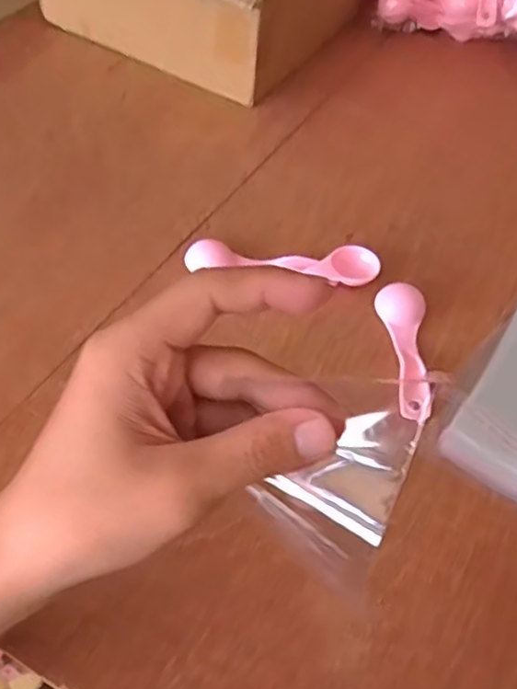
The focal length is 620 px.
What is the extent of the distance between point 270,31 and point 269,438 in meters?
0.498

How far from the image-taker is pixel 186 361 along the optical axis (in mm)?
217

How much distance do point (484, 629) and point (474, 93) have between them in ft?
1.807

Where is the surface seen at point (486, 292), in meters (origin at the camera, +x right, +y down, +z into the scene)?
(0.172, -0.038, 0.477)

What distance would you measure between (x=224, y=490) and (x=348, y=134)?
48.4cm

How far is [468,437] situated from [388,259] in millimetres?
165

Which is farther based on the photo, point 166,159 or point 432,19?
point 432,19

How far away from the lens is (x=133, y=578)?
31.5 cm

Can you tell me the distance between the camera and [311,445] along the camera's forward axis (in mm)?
205

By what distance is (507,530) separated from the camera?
13.73 inches

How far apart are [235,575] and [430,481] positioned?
0.427 ft

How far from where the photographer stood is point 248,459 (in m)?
0.199

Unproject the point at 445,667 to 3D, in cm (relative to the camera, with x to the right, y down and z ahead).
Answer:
(9.4, 16.2, 29.7)

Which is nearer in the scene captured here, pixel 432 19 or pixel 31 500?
pixel 31 500

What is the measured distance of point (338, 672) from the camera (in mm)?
290

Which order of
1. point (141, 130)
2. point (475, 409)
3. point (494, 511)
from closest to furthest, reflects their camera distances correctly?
point (494, 511), point (475, 409), point (141, 130)

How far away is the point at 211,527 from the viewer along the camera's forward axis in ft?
1.100

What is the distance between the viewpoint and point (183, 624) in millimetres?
302

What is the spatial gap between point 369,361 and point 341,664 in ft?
0.656

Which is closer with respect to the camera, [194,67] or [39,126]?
[39,126]

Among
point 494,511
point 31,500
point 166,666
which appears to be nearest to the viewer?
point 31,500

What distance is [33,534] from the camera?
0.627 ft

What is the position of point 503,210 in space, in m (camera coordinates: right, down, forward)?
(0.210, -0.113, 0.547)
